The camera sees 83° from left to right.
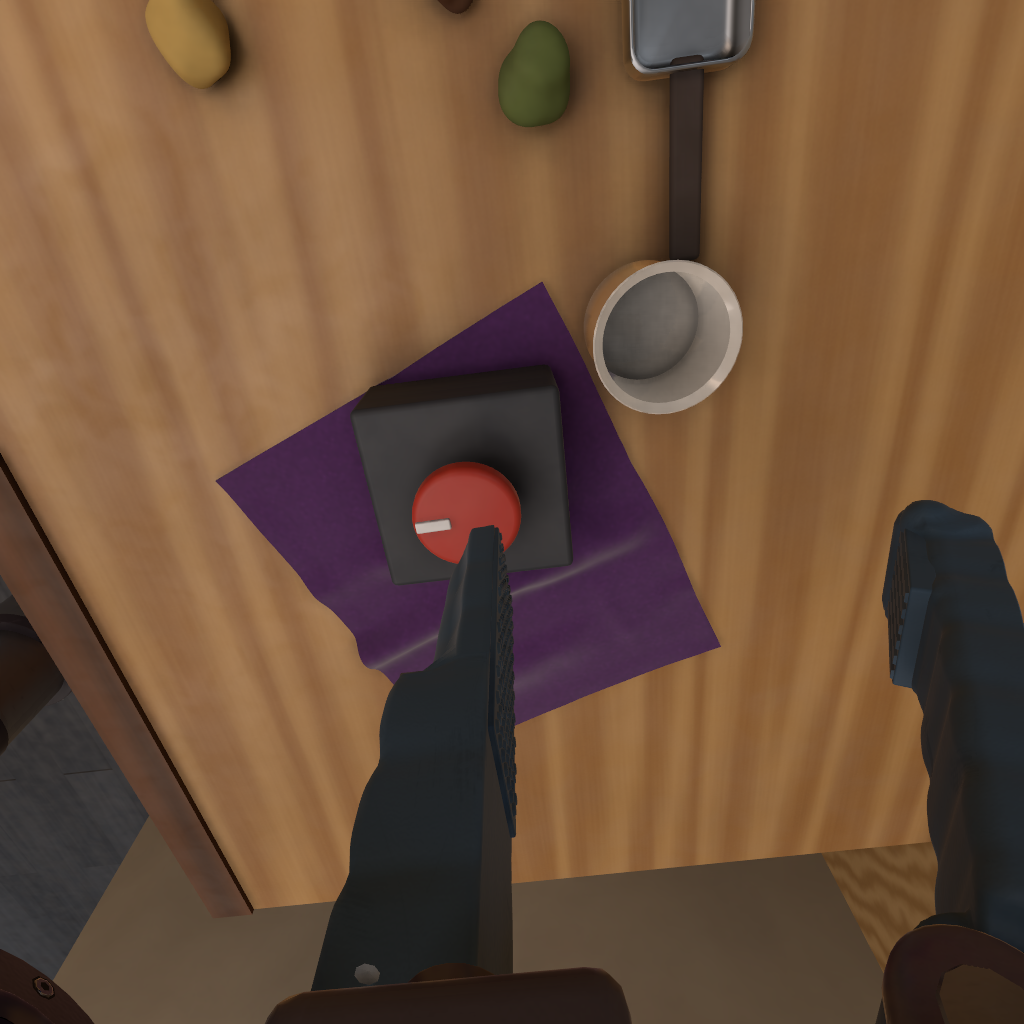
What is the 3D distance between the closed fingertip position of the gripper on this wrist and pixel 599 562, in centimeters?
21.0

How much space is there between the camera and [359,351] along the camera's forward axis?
0.34m

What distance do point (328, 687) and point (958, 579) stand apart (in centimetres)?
41.9

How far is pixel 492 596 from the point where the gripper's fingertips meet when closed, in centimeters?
4.6

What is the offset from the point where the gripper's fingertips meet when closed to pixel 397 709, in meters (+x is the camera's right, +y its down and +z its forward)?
(-0.022, 0.021, -0.084)

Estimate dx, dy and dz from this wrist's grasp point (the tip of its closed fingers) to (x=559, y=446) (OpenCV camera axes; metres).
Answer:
(0.027, -0.055, 0.105)

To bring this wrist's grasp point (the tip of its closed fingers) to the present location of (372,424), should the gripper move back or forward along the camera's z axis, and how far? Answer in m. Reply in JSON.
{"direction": "forward", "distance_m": 0.097}

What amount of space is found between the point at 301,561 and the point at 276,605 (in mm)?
45

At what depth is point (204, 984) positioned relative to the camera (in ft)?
4.08

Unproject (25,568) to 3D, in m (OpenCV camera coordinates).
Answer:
(-0.329, 0.038, 0.390)

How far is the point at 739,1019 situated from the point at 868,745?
96.3 cm

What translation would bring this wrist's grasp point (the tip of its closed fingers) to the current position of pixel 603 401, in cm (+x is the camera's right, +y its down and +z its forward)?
(5.8, -8.8, 15.1)

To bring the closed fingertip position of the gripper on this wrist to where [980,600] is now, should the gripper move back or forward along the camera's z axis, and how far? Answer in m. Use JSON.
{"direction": "back", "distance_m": 0.074}

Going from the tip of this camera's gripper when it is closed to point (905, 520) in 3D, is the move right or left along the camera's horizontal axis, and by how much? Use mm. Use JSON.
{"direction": "right", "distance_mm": 113}

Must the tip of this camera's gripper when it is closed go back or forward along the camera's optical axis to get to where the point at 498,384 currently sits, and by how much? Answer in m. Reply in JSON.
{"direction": "forward", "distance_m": 0.106}

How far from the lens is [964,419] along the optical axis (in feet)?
1.20

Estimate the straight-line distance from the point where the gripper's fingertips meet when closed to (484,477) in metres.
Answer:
0.09

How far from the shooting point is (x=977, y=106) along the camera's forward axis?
0.29m

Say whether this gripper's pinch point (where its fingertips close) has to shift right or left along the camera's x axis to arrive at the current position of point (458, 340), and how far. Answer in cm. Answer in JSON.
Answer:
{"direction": "left", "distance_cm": 2.9}

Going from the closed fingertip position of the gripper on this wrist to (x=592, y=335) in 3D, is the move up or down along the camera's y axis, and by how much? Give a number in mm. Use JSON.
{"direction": "up", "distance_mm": 113}
